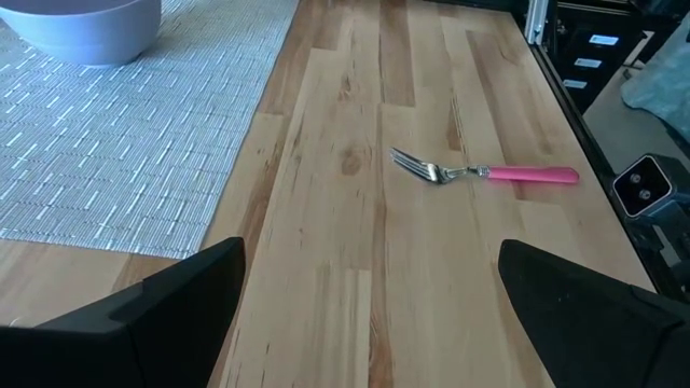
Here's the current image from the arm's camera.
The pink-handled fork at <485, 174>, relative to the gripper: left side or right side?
right

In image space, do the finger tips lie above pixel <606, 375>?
yes

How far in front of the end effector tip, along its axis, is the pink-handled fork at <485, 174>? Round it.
9 inches

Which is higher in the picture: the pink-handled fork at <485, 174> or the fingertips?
the pink-handled fork at <485, 174>

